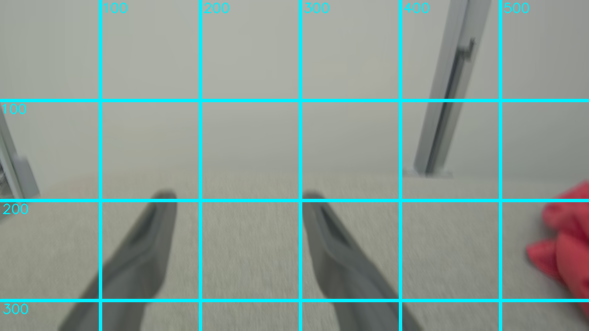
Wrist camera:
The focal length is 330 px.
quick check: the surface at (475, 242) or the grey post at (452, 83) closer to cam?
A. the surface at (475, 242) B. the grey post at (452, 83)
A

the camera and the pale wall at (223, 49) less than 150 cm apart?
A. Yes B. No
A

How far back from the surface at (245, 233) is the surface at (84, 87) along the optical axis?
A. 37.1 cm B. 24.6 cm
A

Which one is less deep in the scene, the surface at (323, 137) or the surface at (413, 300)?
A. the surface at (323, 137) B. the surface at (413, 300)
B

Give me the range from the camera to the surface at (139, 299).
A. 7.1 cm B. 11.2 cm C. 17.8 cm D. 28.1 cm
A

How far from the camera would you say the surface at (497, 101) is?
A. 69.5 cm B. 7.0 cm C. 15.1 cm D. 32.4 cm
A

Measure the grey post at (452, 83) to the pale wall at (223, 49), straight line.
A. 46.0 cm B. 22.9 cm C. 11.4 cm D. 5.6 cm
A

